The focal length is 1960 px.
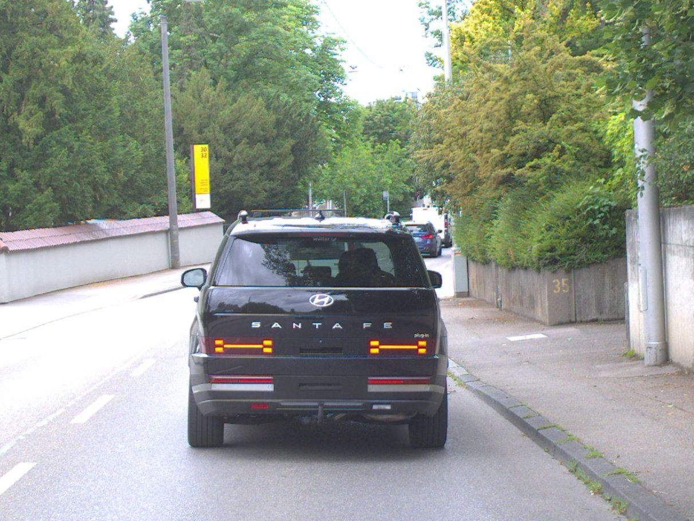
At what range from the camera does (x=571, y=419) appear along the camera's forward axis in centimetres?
1663

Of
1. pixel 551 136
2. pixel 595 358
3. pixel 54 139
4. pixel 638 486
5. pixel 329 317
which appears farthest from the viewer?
pixel 54 139

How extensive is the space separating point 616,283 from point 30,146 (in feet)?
110

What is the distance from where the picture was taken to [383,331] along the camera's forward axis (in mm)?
13191

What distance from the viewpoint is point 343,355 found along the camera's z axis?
43.3ft

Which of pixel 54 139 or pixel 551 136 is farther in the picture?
pixel 54 139

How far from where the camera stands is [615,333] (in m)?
28.6

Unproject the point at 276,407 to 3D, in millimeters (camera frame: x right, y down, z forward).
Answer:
(-473, 982, 13179)

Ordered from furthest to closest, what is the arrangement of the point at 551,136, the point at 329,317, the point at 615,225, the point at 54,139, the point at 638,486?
the point at 54,139, the point at 551,136, the point at 615,225, the point at 329,317, the point at 638,486

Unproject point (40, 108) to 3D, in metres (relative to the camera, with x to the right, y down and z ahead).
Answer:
(-9.33, -4.59, 59.80)

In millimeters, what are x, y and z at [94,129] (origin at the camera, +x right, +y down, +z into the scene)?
(-7858, -4054, 61063)

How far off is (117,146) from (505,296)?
25448 millimetres

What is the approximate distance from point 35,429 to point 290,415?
15.3ft

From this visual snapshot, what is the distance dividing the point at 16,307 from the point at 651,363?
3183cm

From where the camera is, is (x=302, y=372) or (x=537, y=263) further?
(x=537, y=263)

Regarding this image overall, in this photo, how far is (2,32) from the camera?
5861 cm

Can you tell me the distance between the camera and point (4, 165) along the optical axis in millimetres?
60601

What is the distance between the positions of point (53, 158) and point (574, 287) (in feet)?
111

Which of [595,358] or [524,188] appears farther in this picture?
[524,188]

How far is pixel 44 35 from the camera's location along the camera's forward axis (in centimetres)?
5881

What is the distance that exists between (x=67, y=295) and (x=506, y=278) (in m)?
20.2

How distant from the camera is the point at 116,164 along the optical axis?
59.1 meters

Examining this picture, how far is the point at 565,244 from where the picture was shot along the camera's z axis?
29.0 m
